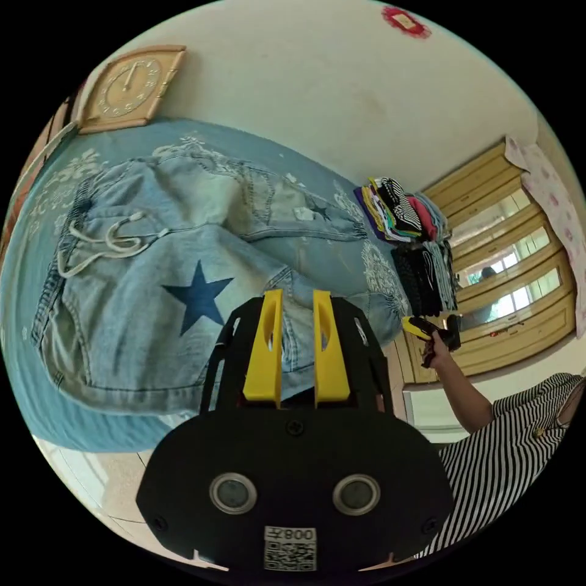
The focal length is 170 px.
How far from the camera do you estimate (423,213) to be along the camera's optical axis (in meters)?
1.049

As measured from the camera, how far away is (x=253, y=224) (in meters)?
0.431

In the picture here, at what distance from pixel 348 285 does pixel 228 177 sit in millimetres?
493

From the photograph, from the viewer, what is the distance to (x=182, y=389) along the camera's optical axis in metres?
0.208

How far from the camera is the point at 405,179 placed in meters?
1.222

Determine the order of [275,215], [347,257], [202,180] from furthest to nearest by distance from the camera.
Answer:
[347,257] > [275,215] > [202,180]

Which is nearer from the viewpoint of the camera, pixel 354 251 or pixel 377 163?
pixel 354 251

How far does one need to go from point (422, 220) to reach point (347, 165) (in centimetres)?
72.8

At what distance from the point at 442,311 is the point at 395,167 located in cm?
121.6

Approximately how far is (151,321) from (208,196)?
0.295m

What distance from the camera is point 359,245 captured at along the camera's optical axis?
0.767 metres

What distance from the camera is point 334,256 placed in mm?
597

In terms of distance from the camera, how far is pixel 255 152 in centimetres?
56.6

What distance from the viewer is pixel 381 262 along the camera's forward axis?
0.857 m

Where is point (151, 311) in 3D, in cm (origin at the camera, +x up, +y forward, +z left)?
(-2.0, 21.2, 22.8)

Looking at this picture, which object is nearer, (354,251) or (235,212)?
(235,212)

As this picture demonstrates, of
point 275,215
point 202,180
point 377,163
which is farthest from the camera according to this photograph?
point 377,163

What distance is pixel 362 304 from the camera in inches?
22.20

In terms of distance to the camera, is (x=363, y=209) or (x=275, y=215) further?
(x=363, y=209)

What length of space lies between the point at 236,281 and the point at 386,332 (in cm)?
57.5

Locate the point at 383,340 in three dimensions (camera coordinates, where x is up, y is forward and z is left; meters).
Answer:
(-0.152, 0.565, -0.316)

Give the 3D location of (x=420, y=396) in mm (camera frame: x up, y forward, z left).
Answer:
(-1201, 1577, -1534)

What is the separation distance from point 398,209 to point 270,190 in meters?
0.822
